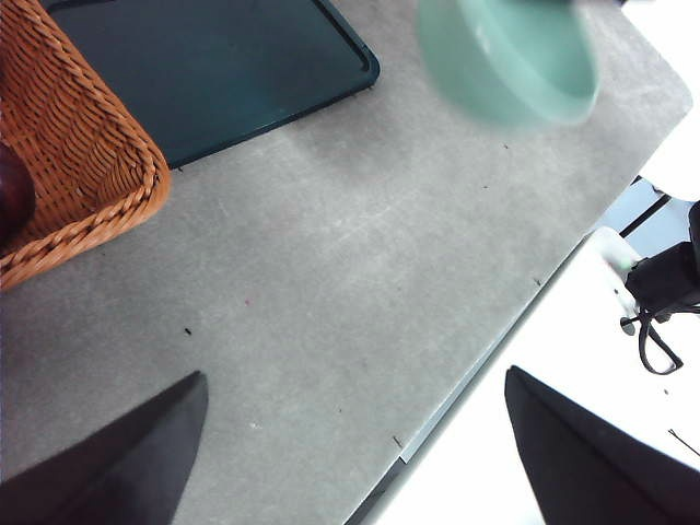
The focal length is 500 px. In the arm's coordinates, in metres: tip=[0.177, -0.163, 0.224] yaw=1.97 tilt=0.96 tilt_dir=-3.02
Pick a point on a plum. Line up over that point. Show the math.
Plum: at (12, 191)
Where the gripper would land: (229, 490)
Offset right in the picture ≈ -0.135 m
Offset up in the picture ≈ 0.122 m
Picture right, in the arm's axes = (cos(yaw), sin(yaw)) = (cos(1.97), sin(1.97)) = (-0.389, 0.921)
Picture up, in the arm's axes = (-sin(yaw), cos(yaw)) = (-0.921, -0.389)
Move = offset right × picture right + offset up × picture up = -0.135 × (-0.389, 0.921) + 0.122 × (-0.921, -0.389) = (-0.060, -0.172) m
New position = tip + move = (0.177, -0.163) + (-0.060, -0.172) = (0.117, -0.335) m
Length of the move = √((-0.060)² + (-0.172)²) = 0.182 m
Already lined up (within 0.02 m)? 0.182 ≥ 0.02, so no
